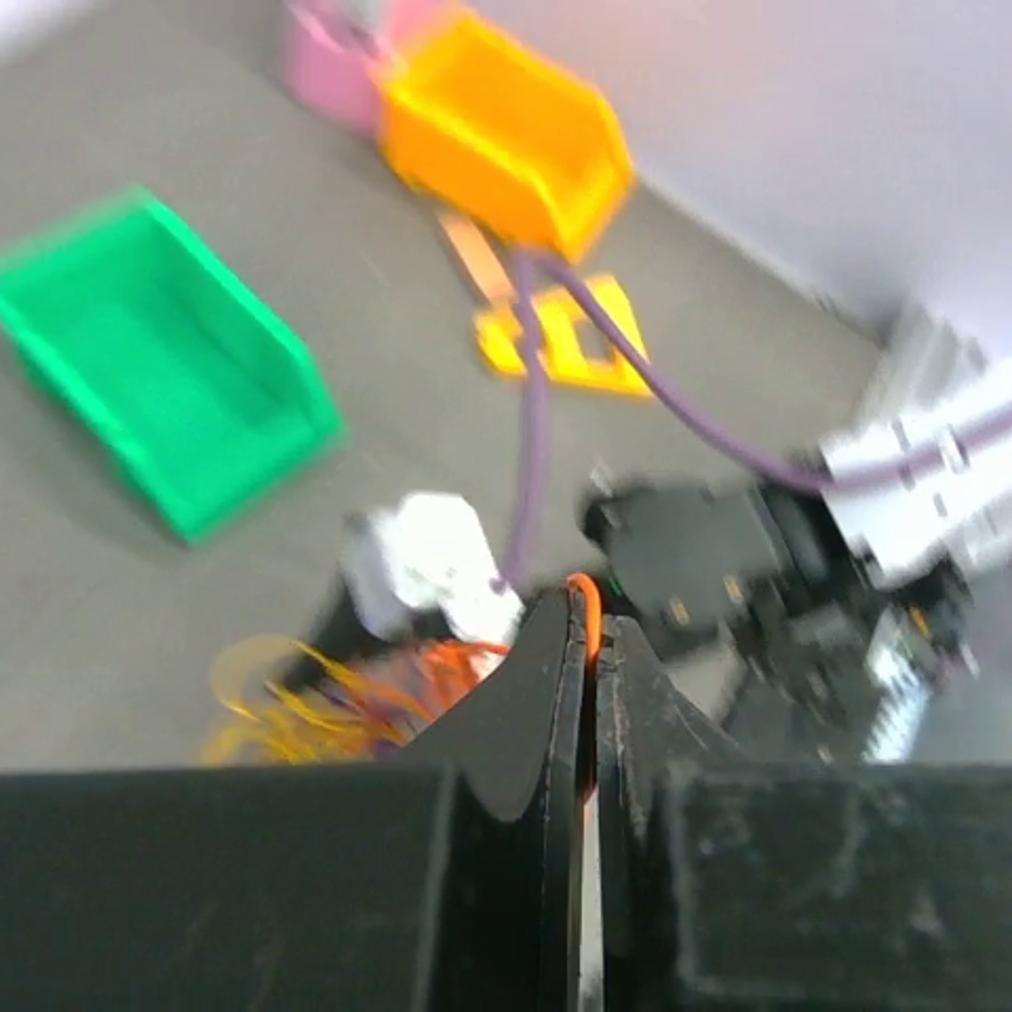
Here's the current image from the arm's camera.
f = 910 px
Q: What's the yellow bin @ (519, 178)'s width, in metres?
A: Approximately 0.139 metres.
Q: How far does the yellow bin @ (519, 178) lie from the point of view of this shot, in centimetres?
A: It's about 66.6 centimetres away.
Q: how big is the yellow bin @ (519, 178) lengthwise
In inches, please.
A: 8.0 inches or so.
